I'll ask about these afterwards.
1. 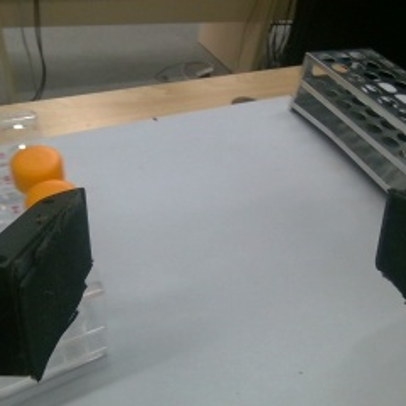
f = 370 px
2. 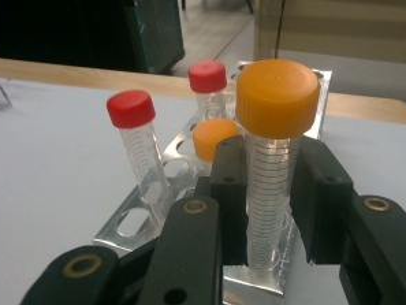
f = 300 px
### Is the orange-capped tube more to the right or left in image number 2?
Right.

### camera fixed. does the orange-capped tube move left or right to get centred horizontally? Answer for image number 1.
Right.

